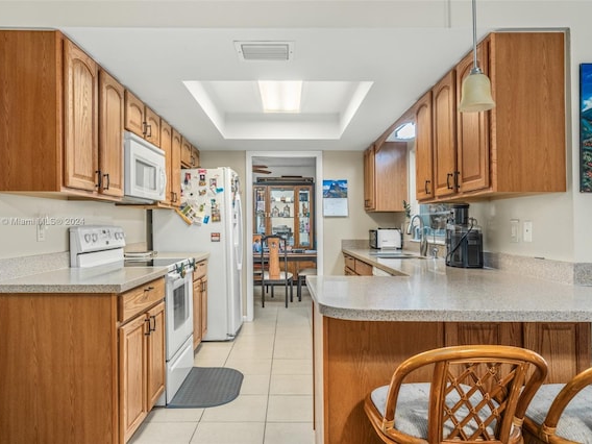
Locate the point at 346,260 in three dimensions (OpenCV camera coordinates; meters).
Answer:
(0.62, 0.47, 4.62)

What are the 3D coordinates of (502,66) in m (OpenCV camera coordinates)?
(1.01, -0.76, 1.86)

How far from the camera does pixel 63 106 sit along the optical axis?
1857 millimetres

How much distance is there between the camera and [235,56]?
6.76 feet

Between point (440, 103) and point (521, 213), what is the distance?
0.84 m

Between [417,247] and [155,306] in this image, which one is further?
[417,247]

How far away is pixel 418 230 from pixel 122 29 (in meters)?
3.30

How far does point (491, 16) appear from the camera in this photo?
182cm

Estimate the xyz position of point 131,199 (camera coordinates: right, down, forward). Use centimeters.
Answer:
(-126, -17, 282)

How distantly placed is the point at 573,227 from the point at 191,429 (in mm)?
2264

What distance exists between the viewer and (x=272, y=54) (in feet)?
6.71

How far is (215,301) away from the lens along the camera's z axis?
3806 mm

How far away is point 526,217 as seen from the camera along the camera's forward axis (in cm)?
210

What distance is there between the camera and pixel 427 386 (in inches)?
51.0

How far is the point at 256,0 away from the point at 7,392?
2.22 m

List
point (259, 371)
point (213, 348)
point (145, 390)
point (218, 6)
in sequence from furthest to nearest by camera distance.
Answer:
point (213, 348) → point (259, 371) → point (145, 390) → point (218, 6)

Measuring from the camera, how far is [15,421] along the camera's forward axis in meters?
1.74

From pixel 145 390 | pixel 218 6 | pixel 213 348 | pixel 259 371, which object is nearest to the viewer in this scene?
pixel 218 6

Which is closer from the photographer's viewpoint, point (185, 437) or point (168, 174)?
point (185, 437)

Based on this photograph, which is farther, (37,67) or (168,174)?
(168,174)

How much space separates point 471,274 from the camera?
2.17 m

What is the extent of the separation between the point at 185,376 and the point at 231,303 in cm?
110

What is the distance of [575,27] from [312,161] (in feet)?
17.0
